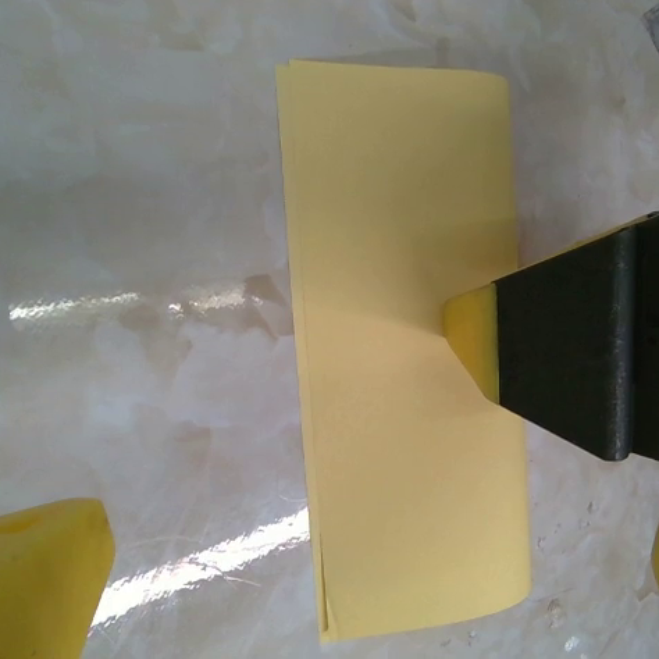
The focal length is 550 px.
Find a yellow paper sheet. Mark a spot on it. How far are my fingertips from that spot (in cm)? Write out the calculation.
Where the fingertips would meet: at (383, 529), depth ≈ 9.4 cm
Yellow paper sheet: at (398, 152), depth ≈ 19.5 cm
Ahead = object depth - fingertip depth = 19.5 - 9.4 = 10.1 cm
Right of the fingertips ≈ 0.6 cm
Down from the fingertips ≈ -9.8 cm
Straight-line distance = √(ahead² + right² + down²) = √(10.1² + 0.6² + (-9.8)²) = 14.1 cm
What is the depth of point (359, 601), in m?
0.194
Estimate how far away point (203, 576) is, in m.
0.158
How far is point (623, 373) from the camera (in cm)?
12.5
